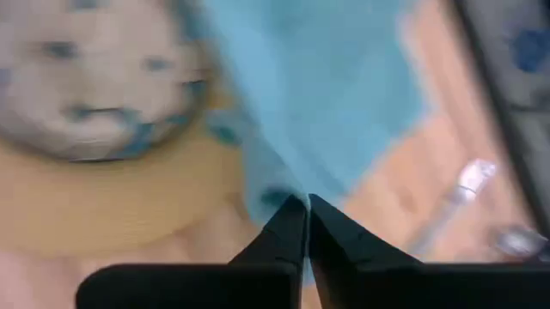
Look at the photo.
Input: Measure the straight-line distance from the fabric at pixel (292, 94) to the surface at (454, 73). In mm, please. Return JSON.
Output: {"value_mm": 291}
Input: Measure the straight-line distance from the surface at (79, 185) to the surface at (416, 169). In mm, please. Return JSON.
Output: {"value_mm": 410}
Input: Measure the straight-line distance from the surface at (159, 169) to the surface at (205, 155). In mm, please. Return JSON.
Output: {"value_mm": 49}
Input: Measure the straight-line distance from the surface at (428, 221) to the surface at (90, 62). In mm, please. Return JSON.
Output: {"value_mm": 455}
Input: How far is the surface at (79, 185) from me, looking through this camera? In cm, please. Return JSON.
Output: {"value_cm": 26.4}
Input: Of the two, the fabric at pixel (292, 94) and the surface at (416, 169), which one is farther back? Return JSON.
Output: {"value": "surface at (416, 169)"}
